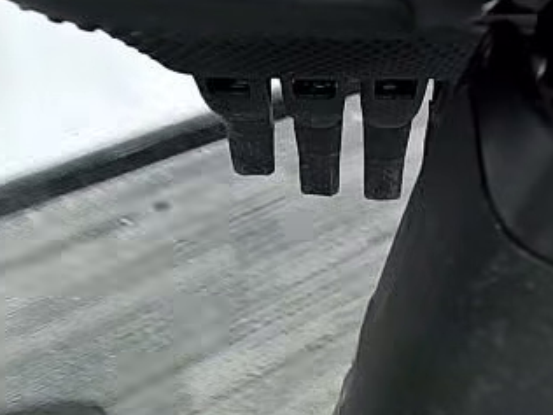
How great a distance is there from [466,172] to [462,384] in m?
0.027

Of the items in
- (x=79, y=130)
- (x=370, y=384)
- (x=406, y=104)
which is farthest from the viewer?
(x=79, y=130)

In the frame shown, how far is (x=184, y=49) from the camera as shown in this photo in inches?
3.45

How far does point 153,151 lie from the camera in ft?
2.190

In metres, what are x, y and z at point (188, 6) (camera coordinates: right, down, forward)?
(-0.010, -0.023, 0.062)

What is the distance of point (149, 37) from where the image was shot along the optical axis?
0.263 ft

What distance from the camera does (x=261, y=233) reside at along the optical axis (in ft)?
2.155

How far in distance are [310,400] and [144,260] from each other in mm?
246

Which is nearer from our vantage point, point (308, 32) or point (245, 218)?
point (308, 32)

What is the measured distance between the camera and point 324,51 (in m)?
0.085

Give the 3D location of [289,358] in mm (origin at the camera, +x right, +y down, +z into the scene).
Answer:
(17, 172, 629)

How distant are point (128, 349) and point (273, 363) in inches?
6.16

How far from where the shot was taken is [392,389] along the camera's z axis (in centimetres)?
7.6

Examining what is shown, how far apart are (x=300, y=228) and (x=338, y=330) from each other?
13.0 cm

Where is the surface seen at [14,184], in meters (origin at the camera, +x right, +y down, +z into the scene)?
(-0.276, -0.026, 0.632)

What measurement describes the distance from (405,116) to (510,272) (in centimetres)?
7.7

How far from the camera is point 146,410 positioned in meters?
0.610

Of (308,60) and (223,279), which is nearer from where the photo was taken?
(308,60)

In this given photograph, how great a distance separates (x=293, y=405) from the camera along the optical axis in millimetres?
619

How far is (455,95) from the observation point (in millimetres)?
63

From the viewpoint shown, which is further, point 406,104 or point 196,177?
point 196,177

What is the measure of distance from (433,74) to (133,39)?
4.8 cm

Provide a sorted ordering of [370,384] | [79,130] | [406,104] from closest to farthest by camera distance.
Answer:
[370,384]
[406,104]
[79,130]
